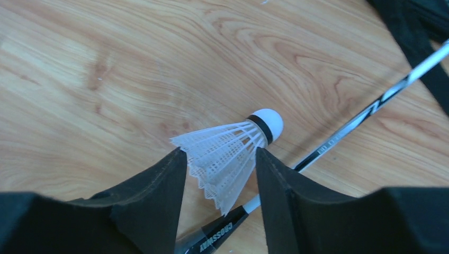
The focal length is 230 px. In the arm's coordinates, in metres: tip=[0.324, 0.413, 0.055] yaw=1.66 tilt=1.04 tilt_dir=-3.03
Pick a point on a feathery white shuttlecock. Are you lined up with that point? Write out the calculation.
Feathery white shuttlecock: pixel (218, 147)
Going straight down, the gripper lands at: (213, 153)
Gap right in the picture ≈ 0.003 m
Gap up in the picture ≈ 0.004 m
Picture right, in the arm's axes = (cos(yaw), sin(yaw)) = (cos(1.66), sin(1.66)) = (-0.089, 0.996)
Picture up, in the arm's axes = (-sin(yaw), cos(yaw)) = (-0.996, -0.089)
Move = gap right × picture right + gap up × picture up = 0.003 × (-0.089, 0.996) + 0.004 × (-0.996, -0.089) = (-0.004, 0.003) m
Target = tip + move = (0.324, 0.413) + (-0.004, 0.003) = (0.320, 0.416) m
Length of the move = √((-0.004)² + 0.003²) = 0.005 m
Lined up (within 0.02 m)? 0.005 < 0.02, so yes
